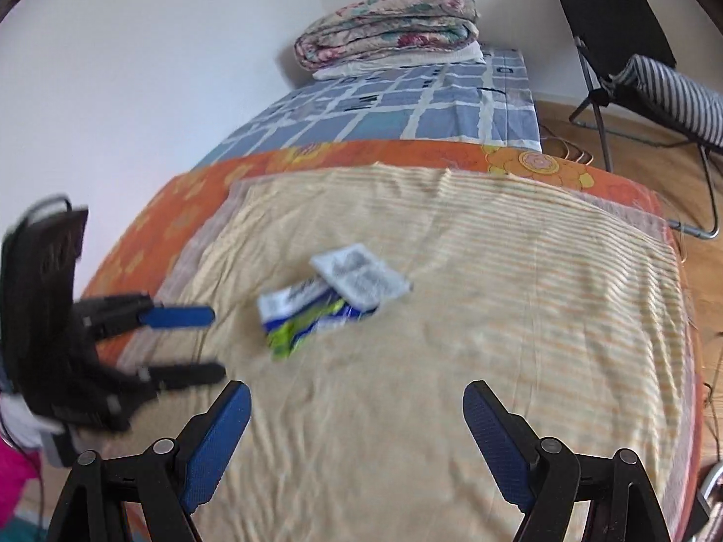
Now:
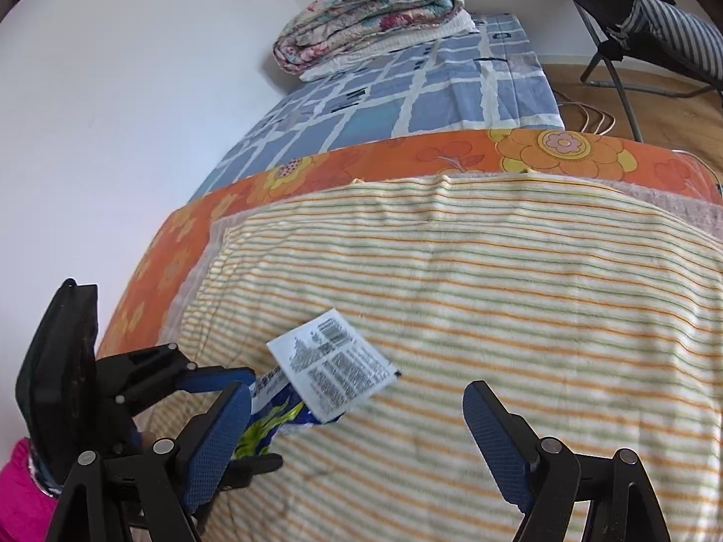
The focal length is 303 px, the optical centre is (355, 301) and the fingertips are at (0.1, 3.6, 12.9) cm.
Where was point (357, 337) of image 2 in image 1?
[379, 263]
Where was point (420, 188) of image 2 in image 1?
[428, 175]
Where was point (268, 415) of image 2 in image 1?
[305, 314]
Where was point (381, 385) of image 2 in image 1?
[397, 295]
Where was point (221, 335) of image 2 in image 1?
[247, 266]
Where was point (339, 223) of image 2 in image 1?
[362, 191]
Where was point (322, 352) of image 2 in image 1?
[354, 268]
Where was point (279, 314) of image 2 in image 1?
[308, 249]
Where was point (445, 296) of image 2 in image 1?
[443, 243]
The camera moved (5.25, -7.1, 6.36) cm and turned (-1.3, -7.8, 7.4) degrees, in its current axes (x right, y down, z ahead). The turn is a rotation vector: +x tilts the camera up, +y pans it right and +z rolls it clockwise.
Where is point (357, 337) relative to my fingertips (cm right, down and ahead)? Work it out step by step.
Match in image 1: (379, 263)
Lens distortion: small
With the camera's turn undone = (379, 263) rotated by (1.3, 7.8, -7.4) degrees = (416, 250)
Disparity in y = 250 - 337 = -87 px
Pixels from centre = 250 - 301 = -51 px
Depth = (focal length × move down - pixels from centre × move ahead) / disparity = (303 × (-7.1) - (-51) × 6.36) / (-87) = (-2151.3 - (-324.36)) / (-87) = -1826.94 / (-87) = 21.0 cm
Right of the camera = (x - centre x) × depth / focal length = (357 - 355) × 21.0 / 303 = 0.1 cm
Down from the camera = (y - centre y) × depth / focal length = (337 - 301) × 21.0 / 303 = 2.5 cm
From the fingertips = (right, down, depth) - fingertips = (0.1, 2.5, 21.0) - (0.1, 3.6, 12.9) = (0.0, -1.1, 8.1) cm
Between the fingers? no
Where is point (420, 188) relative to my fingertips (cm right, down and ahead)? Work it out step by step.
Match in image 1: (428, 175)
Lens distortion: too large to triangulate
Estimated depth ≈ 25.7 cm
Right of the camera ≈ 5.9 cm
Down from the camera ≈ -10.3 cm
From the fingertips = (right, down, depth) - fingertips = (5.9, -10.3, 25.7) - (0.1, 3.6, 12.9) = (5.8, -13.9, 12.8) cm
Between the fingers? no
